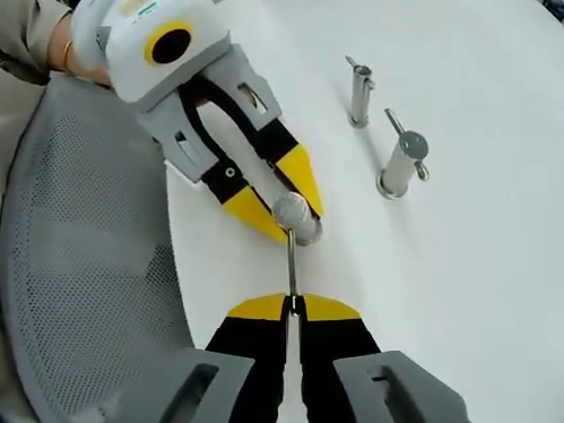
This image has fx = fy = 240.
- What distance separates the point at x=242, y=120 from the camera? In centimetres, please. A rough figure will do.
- 14 centimetres
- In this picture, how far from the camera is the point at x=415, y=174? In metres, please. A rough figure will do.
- 0.17 metres
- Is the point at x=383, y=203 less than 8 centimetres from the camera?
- nope
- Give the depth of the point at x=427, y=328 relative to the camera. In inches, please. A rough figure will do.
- 6 inches
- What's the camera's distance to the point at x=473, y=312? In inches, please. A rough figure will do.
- 5 inches
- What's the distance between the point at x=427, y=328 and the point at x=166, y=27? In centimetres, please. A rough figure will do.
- 25 centimetres
